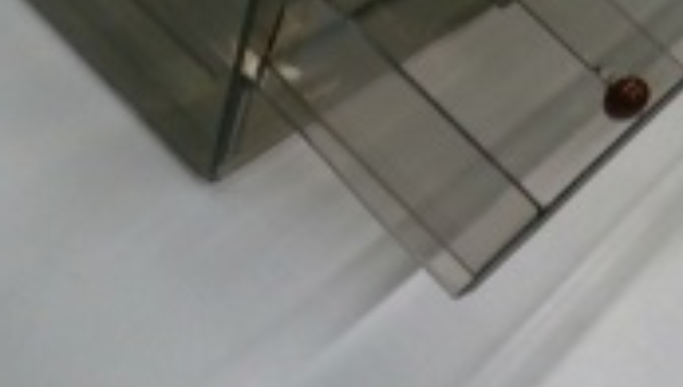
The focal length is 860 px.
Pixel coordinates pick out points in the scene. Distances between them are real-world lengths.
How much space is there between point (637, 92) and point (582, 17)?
0.089 meters

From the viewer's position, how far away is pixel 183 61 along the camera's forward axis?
190 millimetres

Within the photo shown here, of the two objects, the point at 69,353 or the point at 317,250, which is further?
the point at 317,250

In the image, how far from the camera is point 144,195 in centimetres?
20.7

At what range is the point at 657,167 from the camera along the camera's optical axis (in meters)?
0.262

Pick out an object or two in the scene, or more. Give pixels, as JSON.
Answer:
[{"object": "small red-brown bead", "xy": [625, 100]}]

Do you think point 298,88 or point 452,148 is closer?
point 452,148

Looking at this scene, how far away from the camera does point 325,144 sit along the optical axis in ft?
0.601

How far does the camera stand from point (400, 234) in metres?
0.177

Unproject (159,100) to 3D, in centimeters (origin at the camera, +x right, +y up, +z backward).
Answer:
(-4.3, 2.2, -20.6)

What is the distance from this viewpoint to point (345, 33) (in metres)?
0.164

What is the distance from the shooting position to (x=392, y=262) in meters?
0.218

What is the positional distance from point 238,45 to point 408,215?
4.8cm

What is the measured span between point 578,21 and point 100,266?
0.177 meters

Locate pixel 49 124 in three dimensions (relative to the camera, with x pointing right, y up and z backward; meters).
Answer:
(-0.071, 0.017, -0.210)

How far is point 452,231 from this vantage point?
0.545ft

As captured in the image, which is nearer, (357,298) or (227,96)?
(227,96)

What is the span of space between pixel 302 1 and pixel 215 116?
3.8cm
